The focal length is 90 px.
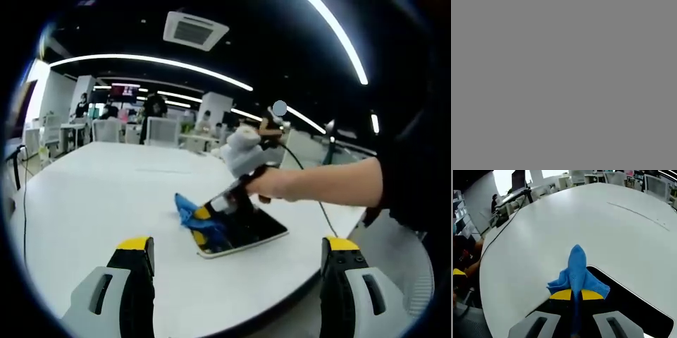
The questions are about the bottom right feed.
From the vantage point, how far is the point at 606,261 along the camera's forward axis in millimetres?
156

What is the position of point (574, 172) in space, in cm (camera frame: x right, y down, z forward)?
(27.9, -299.2, 234.1)

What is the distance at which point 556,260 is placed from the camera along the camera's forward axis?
18.3 centimetres

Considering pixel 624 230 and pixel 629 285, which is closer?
pixel 629 285

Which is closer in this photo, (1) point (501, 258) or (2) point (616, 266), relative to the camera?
(2) point (616, 266)

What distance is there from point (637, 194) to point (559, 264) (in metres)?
0.772

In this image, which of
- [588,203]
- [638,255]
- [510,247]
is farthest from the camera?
[588,203]

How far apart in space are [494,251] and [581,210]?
35.6cm

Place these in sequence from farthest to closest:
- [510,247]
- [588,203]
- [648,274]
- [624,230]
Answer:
[588,203] > [510,247] > [624,230] > [648,274]

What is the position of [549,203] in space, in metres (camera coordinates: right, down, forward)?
(-0.089, -0.274, 0.438)

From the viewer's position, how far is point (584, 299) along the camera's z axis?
0.267 ft

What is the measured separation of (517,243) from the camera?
0.255m

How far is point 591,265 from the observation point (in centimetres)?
15.3

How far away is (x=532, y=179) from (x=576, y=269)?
203.46 inches

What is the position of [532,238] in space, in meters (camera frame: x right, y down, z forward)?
(-0.095, -0.043, 0.250)

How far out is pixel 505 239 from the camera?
0.294 meters

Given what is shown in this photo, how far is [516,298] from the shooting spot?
0.144 meters

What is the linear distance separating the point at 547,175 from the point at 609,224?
17.127 feet

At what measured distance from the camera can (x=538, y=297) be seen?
0.140m

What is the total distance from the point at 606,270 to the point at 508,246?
0.283 metres

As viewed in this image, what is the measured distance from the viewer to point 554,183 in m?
3.822

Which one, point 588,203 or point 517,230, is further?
point 588,203

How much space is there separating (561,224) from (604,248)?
148 mm
